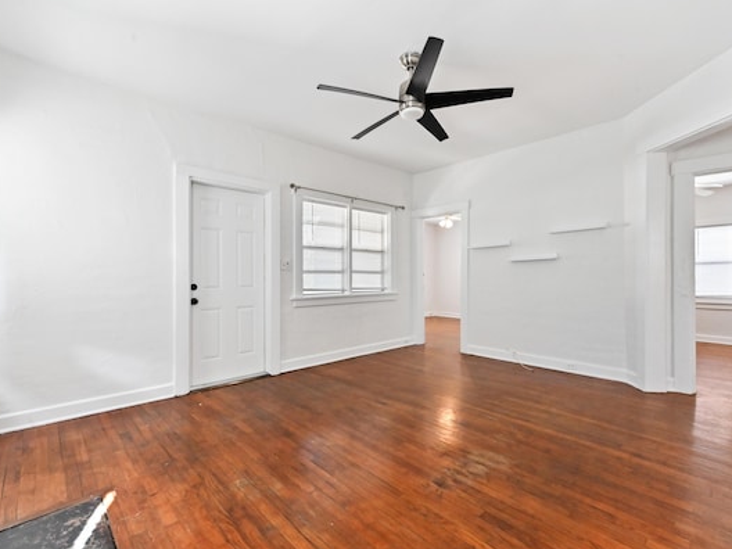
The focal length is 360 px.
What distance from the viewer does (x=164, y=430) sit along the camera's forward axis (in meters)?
2.80

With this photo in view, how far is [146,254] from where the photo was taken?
347 cm

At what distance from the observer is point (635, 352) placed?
3677 mm

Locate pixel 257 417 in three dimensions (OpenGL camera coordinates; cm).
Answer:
(-90, -120, -301)

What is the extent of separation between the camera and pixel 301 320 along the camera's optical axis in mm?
4629

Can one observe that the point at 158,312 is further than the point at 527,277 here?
No

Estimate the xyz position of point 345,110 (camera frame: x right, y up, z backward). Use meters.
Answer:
(-0.20, 1.66, -3.71)

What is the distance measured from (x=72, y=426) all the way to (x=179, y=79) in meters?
2.97

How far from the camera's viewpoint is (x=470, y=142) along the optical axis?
4.57 m

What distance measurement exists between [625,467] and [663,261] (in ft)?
7.73

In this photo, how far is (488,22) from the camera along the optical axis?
2.41 meters

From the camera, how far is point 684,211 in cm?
350

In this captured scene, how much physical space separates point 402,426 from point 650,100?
153 inches

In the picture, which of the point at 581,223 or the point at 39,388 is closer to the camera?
the point at 39,388

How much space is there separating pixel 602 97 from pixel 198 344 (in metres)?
4.72

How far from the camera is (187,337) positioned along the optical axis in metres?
3.65

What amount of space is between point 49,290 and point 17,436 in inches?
43.4

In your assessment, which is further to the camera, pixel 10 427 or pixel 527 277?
pixel 527 277

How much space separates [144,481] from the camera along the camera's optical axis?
210 cm

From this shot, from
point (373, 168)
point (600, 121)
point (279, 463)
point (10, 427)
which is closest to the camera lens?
point (279, 463)

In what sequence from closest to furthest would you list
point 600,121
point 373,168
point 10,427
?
point 10,427 < point 600,121 < point 373,168

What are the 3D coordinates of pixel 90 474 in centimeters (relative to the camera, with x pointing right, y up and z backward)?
(-165, -121, -220)

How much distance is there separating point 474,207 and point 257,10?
12.2 feet
